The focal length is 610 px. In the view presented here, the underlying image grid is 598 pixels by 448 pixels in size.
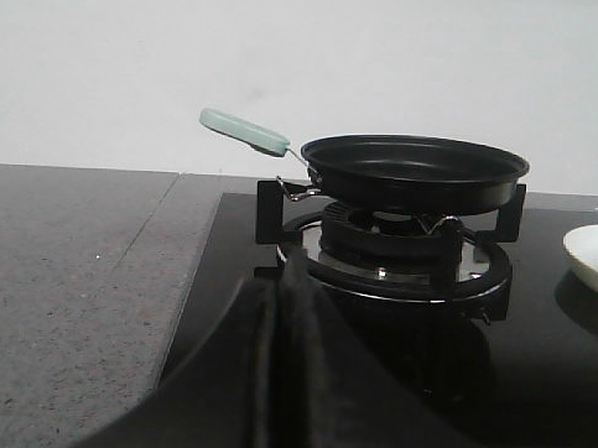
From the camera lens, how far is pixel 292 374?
9.9cm

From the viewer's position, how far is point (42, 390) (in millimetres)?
301

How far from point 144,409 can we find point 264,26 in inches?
26.07

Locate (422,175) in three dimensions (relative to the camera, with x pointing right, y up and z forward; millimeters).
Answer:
(102, 41, 502)

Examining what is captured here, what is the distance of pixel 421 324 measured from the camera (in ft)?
1.264

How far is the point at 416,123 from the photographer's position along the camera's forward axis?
0.730 metres

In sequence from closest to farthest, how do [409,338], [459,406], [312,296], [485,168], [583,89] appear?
[312,296]
[459,406]
[409,338]
[485,168]
[583,89]

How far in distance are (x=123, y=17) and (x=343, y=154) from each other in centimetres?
33.8

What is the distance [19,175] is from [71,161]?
0.208 feet

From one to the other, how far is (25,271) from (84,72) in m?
0.341

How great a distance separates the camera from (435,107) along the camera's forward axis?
0.724 meters

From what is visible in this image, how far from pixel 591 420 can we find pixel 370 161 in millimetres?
276

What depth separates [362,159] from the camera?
1.711ft

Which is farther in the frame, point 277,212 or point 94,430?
point 277,212

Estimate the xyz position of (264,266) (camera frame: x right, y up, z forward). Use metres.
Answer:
(-0.026, -0.032, 0.464)

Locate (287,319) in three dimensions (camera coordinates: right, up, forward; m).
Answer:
(-0.002, -0.017, 0.109)

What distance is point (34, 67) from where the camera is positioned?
69.2 centimetres

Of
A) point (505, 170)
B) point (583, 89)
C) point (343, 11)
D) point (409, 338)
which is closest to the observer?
point (409, 338)

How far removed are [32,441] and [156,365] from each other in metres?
0.075

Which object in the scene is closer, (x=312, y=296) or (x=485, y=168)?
(x=312, y=296)

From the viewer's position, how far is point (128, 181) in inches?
27.37

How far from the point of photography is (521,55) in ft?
2.323

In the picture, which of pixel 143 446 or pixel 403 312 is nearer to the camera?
pixel 143 446
